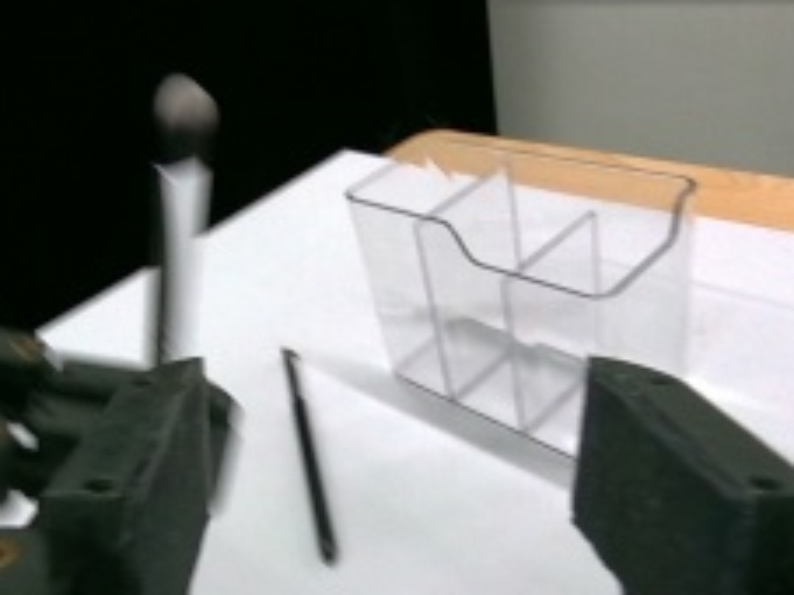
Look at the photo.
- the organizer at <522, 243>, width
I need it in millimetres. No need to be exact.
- Looks like 134 mm.
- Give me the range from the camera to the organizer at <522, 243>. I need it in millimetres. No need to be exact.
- 334 mm, roughly.
